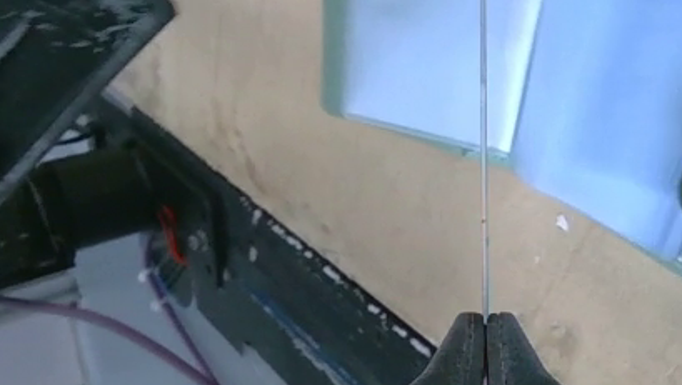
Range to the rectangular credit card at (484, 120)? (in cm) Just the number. 24.2
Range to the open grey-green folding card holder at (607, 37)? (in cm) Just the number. 20.2
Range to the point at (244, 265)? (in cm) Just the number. 47.7
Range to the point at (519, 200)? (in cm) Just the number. 25.9
